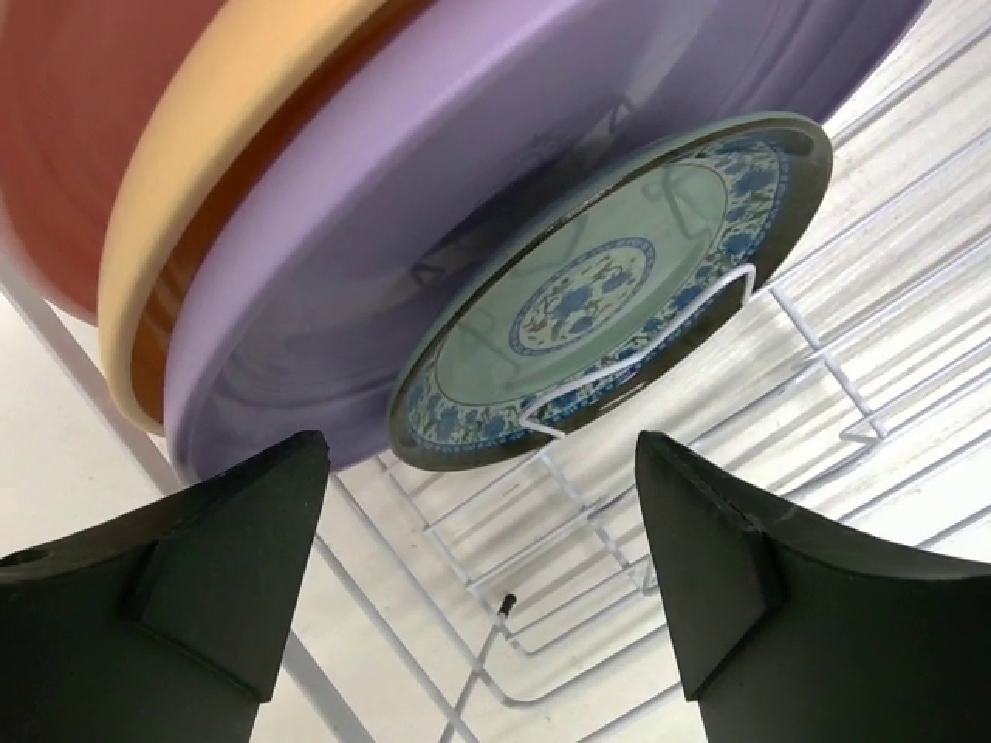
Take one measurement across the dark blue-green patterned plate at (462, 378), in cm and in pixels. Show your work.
Real span: about 13.9 cm
Edges: (390, 440), (818, 126)
Apparent span = sqrt((818 - 390)^2 + (440 - 126)^2) = 531 px
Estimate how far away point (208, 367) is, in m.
0.089
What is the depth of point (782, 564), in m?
0.073
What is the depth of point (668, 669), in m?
0.275
